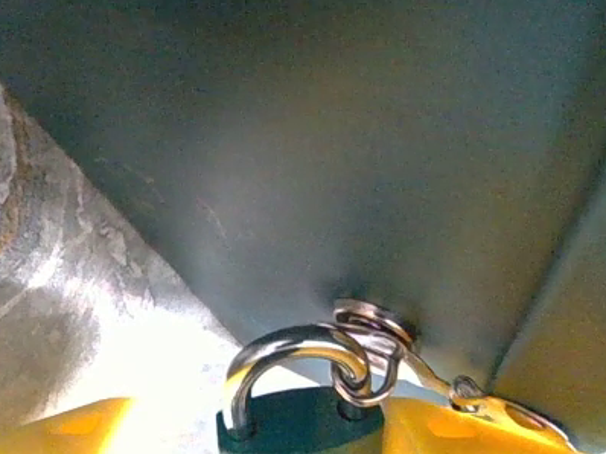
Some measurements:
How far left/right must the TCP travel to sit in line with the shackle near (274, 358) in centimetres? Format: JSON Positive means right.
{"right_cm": 0.2}
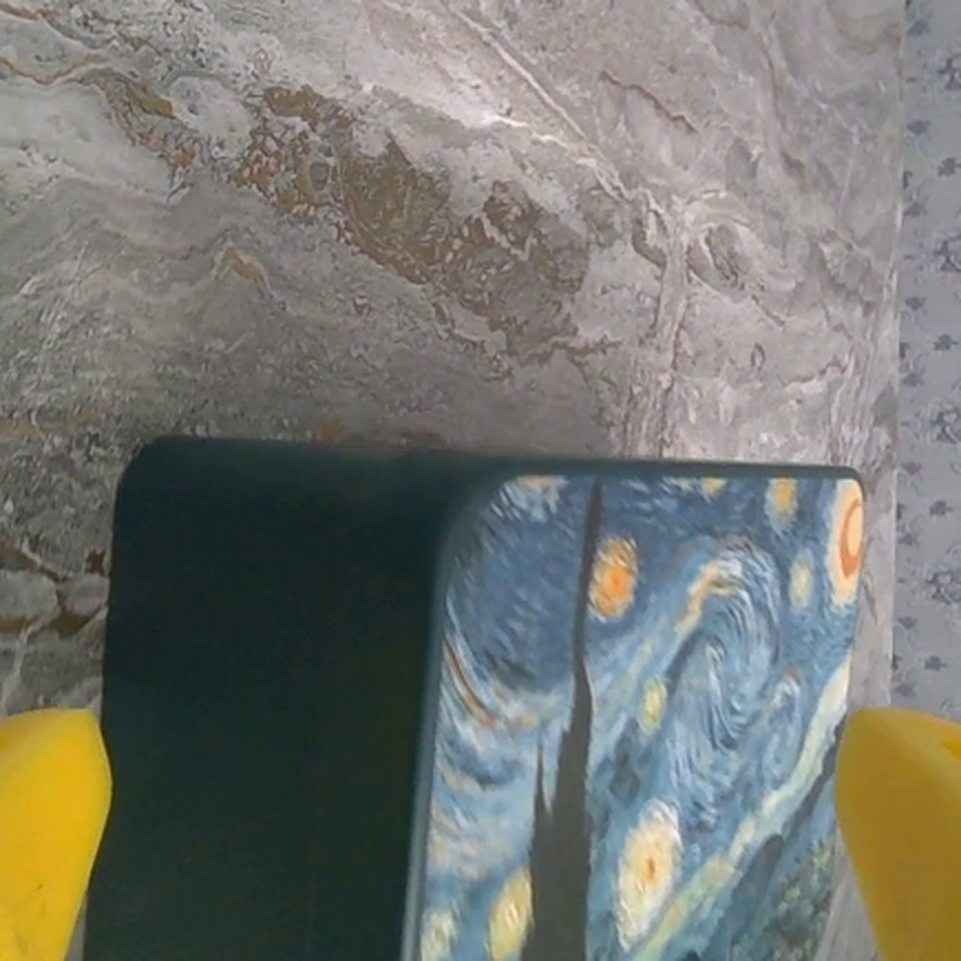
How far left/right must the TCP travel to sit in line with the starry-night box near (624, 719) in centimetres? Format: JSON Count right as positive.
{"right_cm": 2.4}
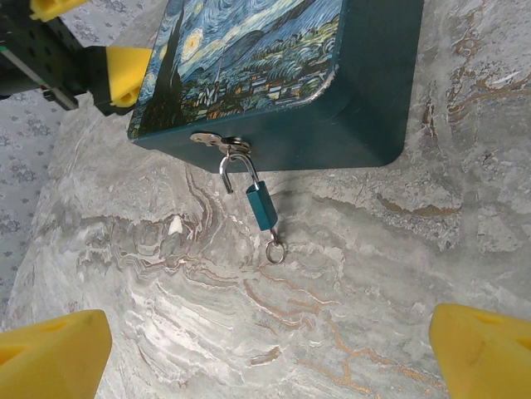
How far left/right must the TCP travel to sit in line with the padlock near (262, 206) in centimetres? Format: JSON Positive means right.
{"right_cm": -0.3}
